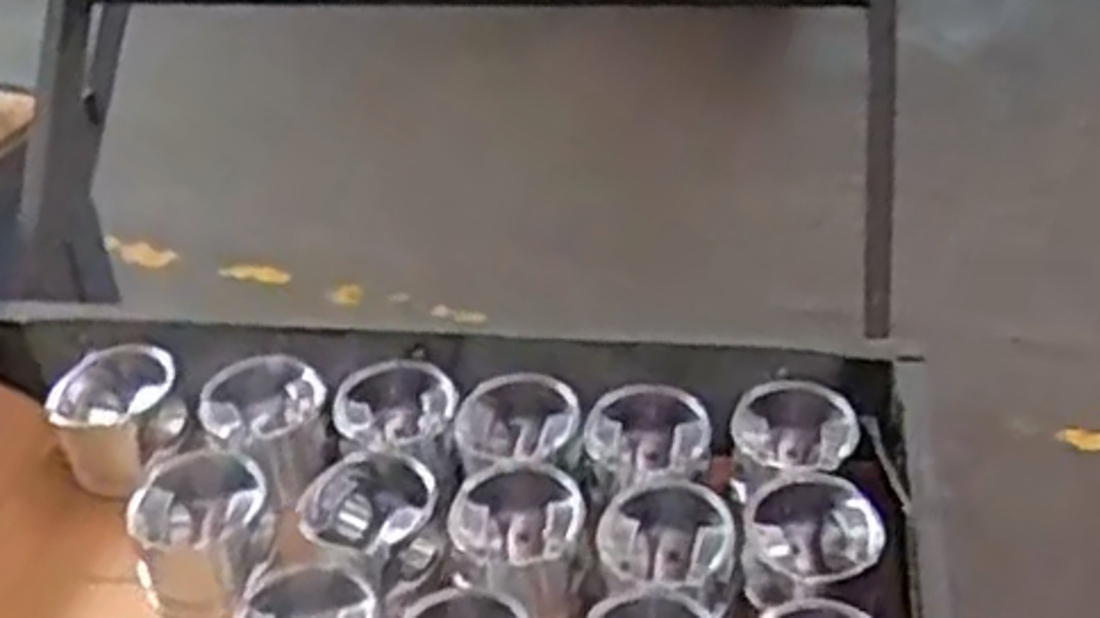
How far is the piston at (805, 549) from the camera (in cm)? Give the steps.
Edges: (742, 541), (888, 541)
Real size ≈ 10.2 cm
Apparent size = 888 - 742 = 146 px
Focal length ≈ 1340 px
Depth = focal length × real size / apparent size = 1340 × 10.2 / 146 = 93.6 cm
